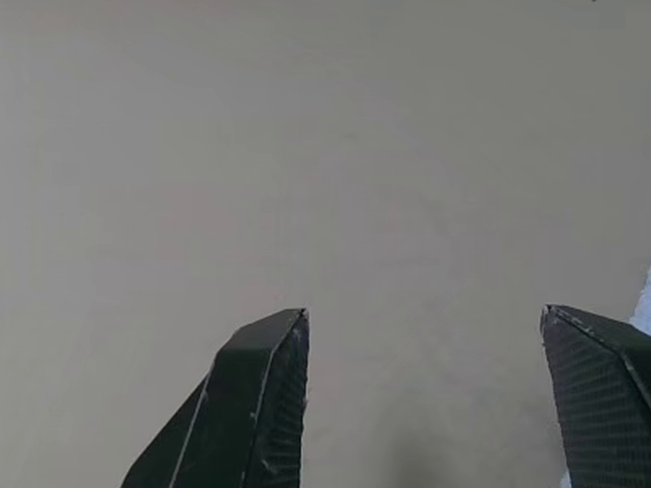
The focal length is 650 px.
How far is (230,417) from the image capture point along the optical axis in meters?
0.069

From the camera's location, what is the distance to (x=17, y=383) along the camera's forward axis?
182 mm

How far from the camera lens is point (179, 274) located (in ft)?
0.687

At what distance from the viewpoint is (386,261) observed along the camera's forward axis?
0.202 meters

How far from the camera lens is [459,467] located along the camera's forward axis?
0.475ft

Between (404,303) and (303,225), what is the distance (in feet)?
0.170

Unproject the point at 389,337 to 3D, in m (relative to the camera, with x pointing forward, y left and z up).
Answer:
(0.177, -0.018, -0.026)

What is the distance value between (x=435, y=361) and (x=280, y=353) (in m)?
0.096

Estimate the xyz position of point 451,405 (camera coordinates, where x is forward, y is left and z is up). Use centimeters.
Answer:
(15.8, -3.2, -4.1)

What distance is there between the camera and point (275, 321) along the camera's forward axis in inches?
3.69

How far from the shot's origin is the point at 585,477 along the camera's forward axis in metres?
0.083

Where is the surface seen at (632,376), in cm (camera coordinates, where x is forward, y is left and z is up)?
(7.0, -3.5, -1.5)

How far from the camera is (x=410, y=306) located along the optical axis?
185 millimetres

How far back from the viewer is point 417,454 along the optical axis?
149 millimetres
